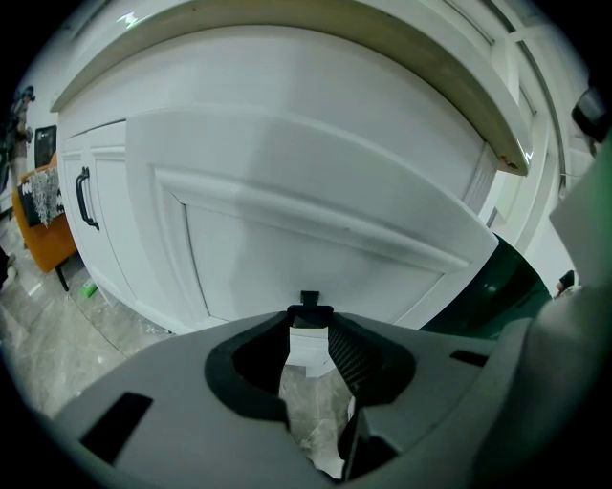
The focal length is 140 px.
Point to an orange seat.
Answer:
(50, 245)

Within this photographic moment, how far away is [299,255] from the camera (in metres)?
0.111

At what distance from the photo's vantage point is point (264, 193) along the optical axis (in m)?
0.086

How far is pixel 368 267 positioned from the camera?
0.114 m

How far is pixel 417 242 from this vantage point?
10.1cm

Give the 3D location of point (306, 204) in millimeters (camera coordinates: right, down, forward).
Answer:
(0, -24, 90)

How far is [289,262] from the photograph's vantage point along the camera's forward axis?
0.371 ft

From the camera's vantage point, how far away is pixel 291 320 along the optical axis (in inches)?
3.78

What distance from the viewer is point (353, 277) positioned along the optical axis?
117mm

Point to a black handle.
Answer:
[81,198]

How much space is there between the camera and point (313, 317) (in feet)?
0.319
